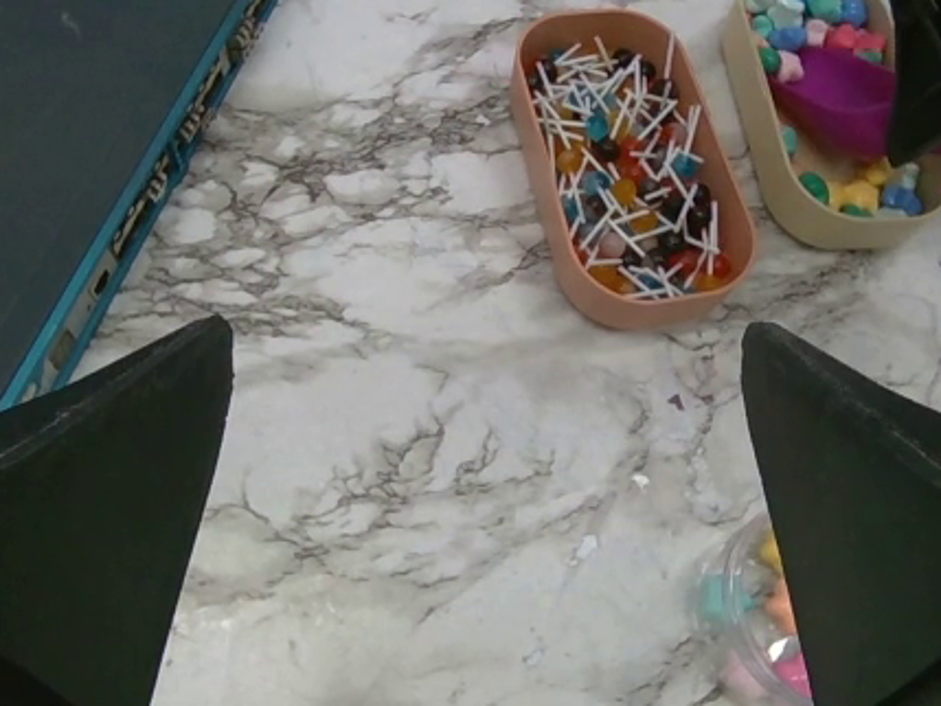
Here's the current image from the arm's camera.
Prompt: how far r the fingers from the purple scoop
I need it in cm. Use a full sentence.
Response: Measured from the fingertips, the purple scoop is 42.1 cm away.

Prompt: Approach-axis distance from fingertips to the tan tray at (x=808, y=218), please. I need it in cm. Use a full sentence.
Response: Only counting the approach direction, the tan tray at (x=808, y=218) is forward of the fingertip plane by 23.2 cm.

Prompt: how far is the tan tray at (x=808, y=218) off the gripper centerline, left or right in cm? Use a full sentence.
Response: The horizontal offset in the image from the tool tip to the tan tray at (x=808, y=218) is 16.5 cm right.

